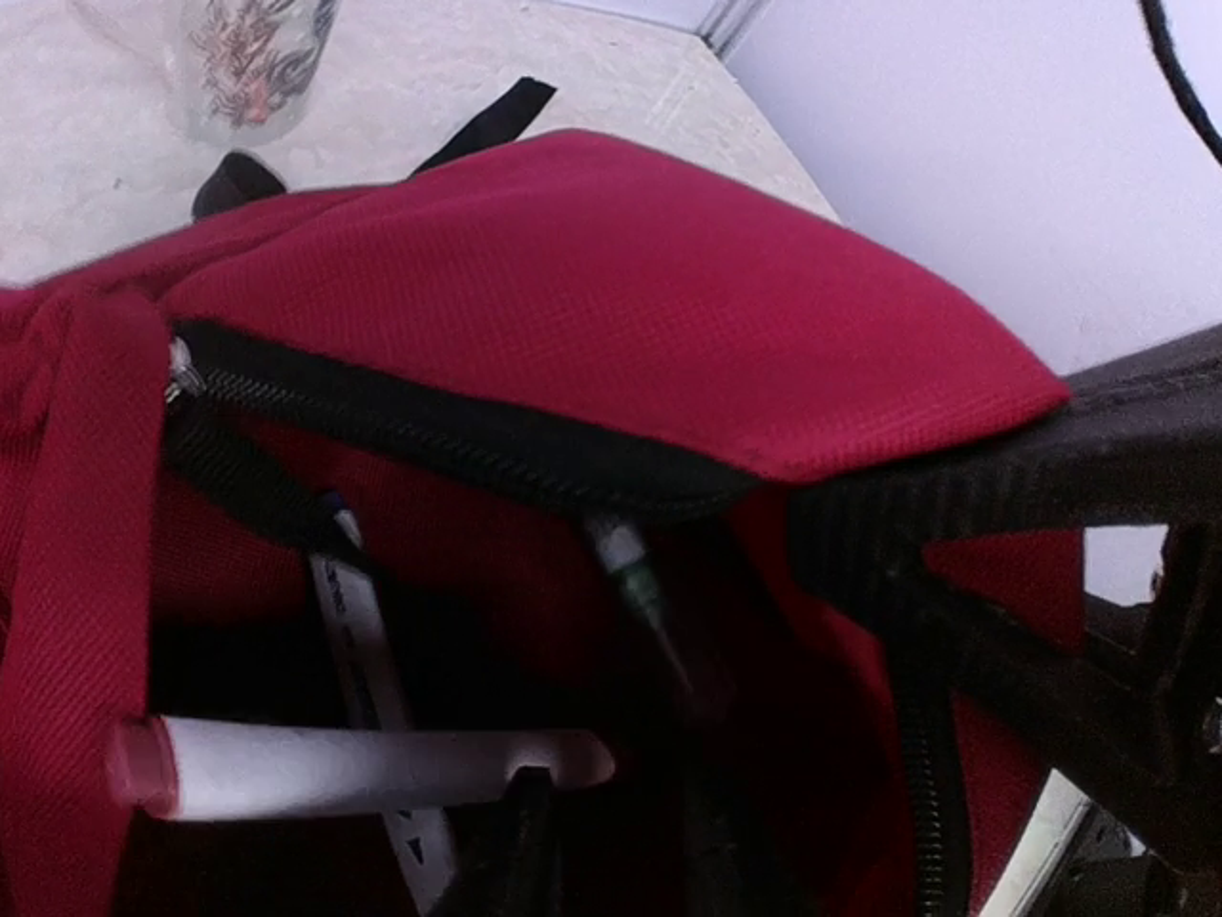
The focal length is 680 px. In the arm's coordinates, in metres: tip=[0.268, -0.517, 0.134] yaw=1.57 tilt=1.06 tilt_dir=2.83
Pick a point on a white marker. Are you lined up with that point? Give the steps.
White marker: at (344, 763)
Where the gripper would land if lowered vertically: (433, 800)
Offset right in the image ≈ -0.041 m
Offset up in the image ≈ 0.002 m
Image right, in the arm's axes = (cos(yaw), sin(yaw)) = (cos(1.57), sin(1.57)) = (0.001, 1.000)
Image up, in the arm's axes = (-sin(yaw), cos(yaw)) = (-1.000, 0.001)
Move = offset right · image right + offset up · image up = -0.041 · (0.001, 1.000) + 0.002 · (-1.000, 0.001) = (-0.002, -0.041) m
New position = tip + move = (0.268, -0.517) + (-0.002, -0.041) = (0.266, -0.558) m
Length of the move = √((-0.002)² + (-0.041)²) = 0.041 m
Lined up (within 0.02 m)? 0.041 ≥ 0.02, so no
